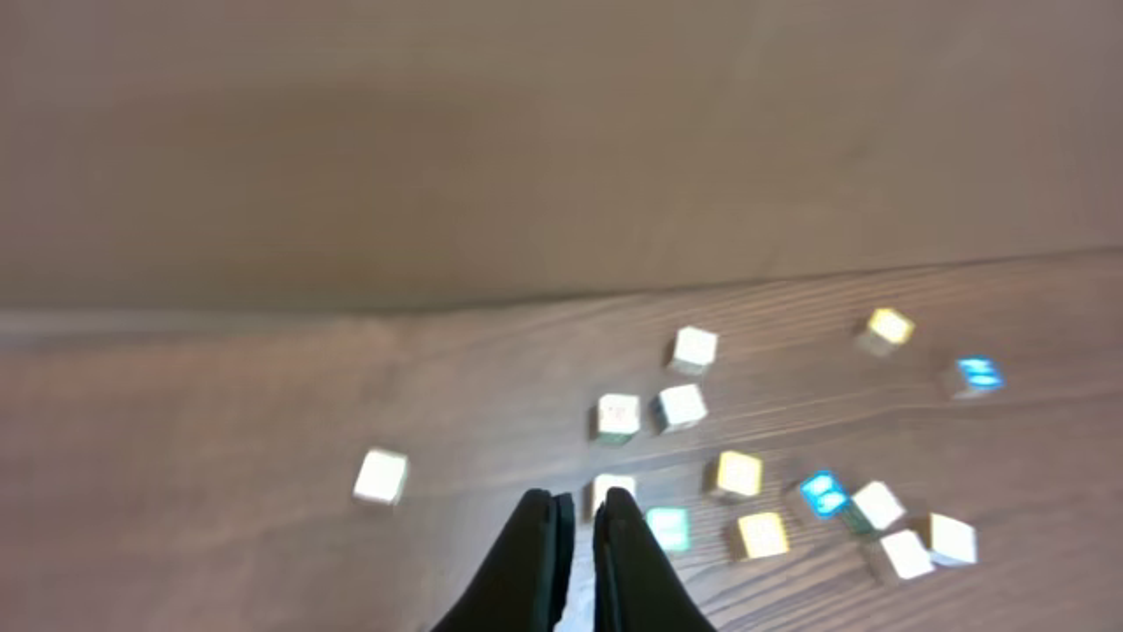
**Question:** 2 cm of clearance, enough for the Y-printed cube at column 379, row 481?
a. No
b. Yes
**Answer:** a

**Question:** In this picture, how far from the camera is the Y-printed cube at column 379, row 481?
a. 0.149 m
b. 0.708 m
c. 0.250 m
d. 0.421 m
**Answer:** d

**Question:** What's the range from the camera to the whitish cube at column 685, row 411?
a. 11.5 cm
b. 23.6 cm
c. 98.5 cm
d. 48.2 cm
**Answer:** d

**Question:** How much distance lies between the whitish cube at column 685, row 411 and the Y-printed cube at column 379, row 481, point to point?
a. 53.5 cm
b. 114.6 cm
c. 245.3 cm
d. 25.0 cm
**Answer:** d

